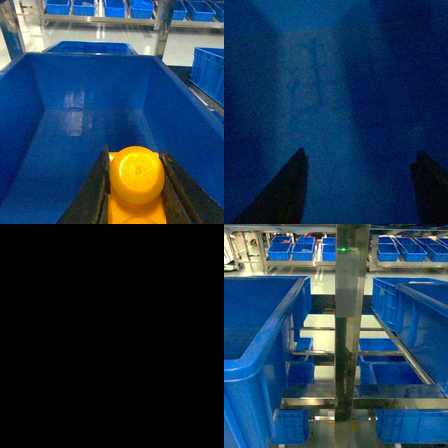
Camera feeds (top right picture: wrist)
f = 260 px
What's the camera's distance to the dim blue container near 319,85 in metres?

0.284 metres

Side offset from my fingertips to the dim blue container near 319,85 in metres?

left: 0.032 metres

